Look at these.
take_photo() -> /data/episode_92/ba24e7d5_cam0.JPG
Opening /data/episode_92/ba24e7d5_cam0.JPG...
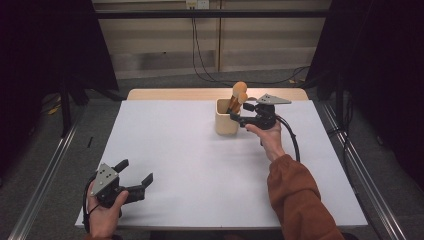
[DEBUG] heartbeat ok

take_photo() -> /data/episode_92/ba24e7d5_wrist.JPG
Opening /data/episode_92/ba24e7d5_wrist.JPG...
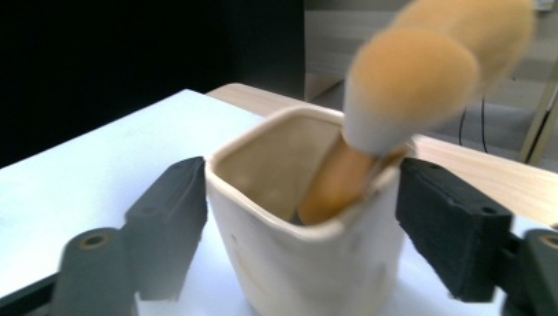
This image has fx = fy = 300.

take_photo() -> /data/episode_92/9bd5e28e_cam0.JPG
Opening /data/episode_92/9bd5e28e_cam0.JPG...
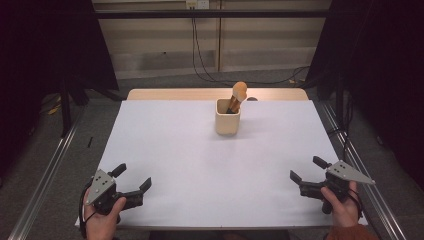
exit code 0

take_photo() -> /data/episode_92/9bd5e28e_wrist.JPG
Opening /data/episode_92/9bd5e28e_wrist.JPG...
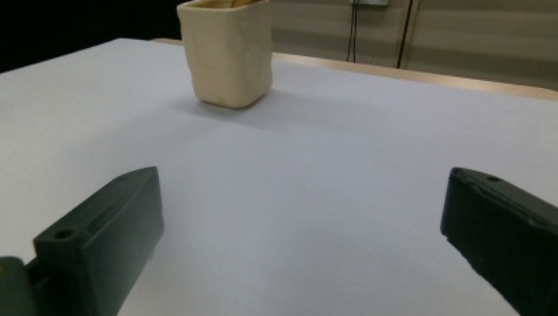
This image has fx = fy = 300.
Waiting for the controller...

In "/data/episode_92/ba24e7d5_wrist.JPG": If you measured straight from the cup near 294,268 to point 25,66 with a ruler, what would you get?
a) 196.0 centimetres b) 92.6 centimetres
b) 92.6 centimetres
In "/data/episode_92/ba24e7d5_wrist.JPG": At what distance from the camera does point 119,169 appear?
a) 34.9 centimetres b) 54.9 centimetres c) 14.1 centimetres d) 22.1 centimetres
a) 34.9 centimetres
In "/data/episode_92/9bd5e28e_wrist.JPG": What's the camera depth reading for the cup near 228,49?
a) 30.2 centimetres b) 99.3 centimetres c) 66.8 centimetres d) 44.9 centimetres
a) 30.2 centimetres
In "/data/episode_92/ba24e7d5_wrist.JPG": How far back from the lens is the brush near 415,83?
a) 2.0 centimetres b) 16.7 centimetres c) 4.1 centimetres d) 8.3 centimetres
d) 8.3 centimetres
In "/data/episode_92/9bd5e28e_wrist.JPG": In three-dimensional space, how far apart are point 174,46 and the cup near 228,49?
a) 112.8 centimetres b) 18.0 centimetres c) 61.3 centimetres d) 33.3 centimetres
d) 33.3 centimetres
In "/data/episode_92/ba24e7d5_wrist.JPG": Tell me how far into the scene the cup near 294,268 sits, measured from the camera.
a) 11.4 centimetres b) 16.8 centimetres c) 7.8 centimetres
a) 11.4 centimetres
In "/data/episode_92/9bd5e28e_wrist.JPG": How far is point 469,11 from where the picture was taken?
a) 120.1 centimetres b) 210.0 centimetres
a) 120.1 centimetres
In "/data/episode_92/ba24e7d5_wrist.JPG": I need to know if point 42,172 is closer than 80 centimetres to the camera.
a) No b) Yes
b) Yes
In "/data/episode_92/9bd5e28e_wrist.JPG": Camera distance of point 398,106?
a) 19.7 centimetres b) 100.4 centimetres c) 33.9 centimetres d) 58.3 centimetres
c) 33.9 centimetres
